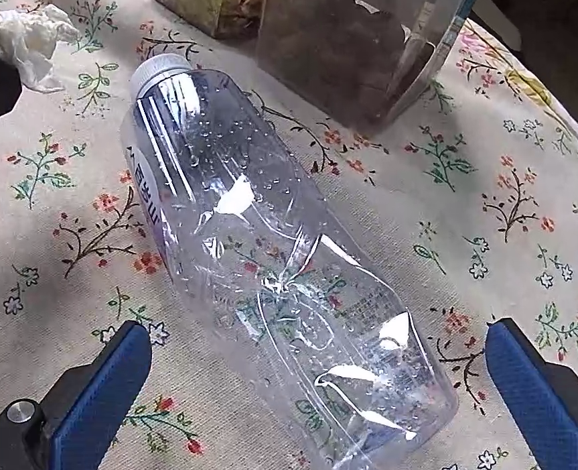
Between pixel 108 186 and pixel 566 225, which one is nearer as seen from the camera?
pixel 108 186

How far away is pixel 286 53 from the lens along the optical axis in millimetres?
211

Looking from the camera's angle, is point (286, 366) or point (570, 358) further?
point (570, 358)

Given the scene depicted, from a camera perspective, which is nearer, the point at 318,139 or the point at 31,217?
the point at 31,217

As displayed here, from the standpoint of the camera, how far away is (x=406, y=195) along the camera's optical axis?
0.642 ft

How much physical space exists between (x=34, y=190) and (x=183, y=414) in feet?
0.394

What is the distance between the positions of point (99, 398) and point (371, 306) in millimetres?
81

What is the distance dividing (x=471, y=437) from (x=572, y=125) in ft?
0.786

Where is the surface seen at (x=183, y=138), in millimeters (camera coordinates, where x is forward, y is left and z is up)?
(138, 37, 33)

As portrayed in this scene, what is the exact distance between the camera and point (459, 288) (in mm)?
167

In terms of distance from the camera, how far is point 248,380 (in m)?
0.144

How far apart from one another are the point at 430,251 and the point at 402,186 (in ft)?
0.138

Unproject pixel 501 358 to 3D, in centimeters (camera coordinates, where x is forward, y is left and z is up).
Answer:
(9.5, -5.5, -3.3)

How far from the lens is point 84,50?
21.4 centimetres

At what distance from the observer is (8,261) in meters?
0.151

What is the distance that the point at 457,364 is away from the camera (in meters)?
0.159

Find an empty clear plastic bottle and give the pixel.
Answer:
[268,229]

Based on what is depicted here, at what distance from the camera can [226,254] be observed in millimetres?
127
